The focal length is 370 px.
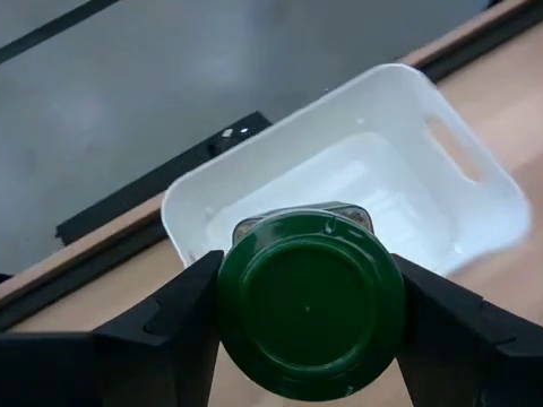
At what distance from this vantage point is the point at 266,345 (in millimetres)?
84

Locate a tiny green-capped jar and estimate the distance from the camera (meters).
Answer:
(310, 304), 0.083 meters

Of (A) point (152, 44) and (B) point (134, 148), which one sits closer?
(B) point (134, 148)

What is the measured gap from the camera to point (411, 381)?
85 mm

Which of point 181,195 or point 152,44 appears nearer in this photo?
point 181,195

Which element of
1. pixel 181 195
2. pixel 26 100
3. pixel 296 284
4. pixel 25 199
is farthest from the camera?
pixel 26 100

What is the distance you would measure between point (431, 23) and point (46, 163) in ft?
4.814

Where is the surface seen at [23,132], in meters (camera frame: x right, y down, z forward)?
(-0.898, -0.256, 1.284)

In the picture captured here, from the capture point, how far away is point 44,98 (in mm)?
1317

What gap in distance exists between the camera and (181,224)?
24.4 cm

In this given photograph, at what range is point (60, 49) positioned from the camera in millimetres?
1371

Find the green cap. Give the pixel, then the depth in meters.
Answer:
(233, 305), 0.085 meters

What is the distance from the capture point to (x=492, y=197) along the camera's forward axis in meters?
0.234

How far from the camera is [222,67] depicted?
52.22 inches

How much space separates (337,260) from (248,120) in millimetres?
650

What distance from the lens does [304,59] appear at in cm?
132.7

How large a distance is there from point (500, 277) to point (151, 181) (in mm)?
541

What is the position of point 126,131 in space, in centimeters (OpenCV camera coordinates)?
(-51.2, -25.3, 127.0)

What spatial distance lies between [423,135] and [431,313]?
0.698ft
